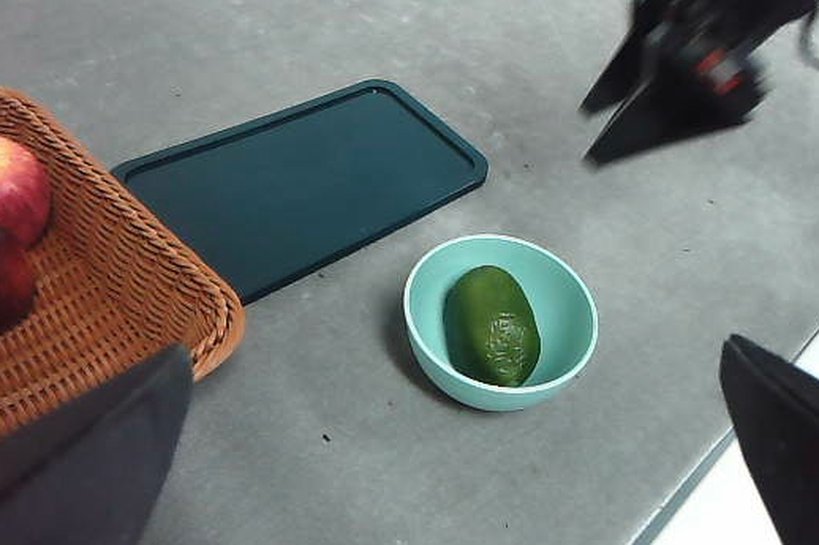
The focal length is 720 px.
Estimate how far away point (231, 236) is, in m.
0.52
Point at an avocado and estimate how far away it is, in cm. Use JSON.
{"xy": [490, 329], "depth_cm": 44.3}
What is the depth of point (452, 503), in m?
0.41
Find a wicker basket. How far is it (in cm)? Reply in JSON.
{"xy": [125, 293], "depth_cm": 44.8}
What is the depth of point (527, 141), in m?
0.66
